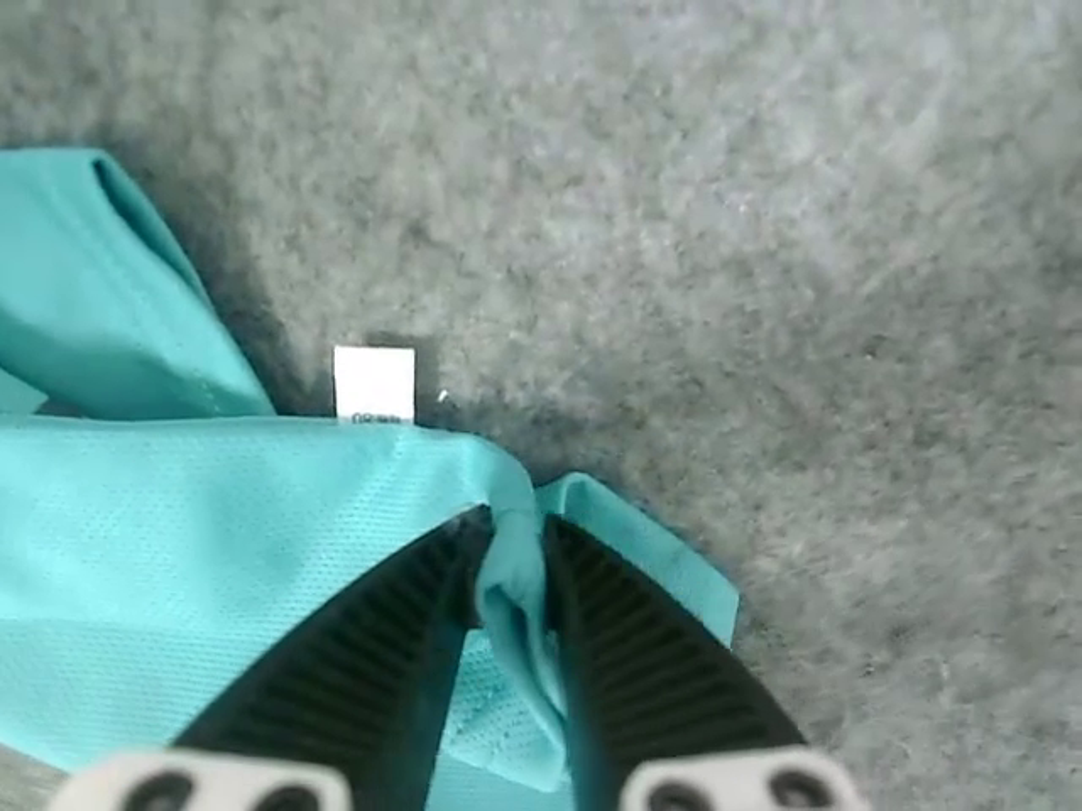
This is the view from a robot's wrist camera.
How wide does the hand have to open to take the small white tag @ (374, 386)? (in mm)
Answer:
14 mm
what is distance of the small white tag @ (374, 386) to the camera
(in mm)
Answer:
135 mm
